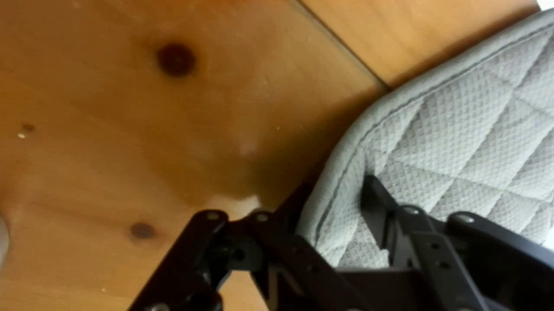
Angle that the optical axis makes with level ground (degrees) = 56
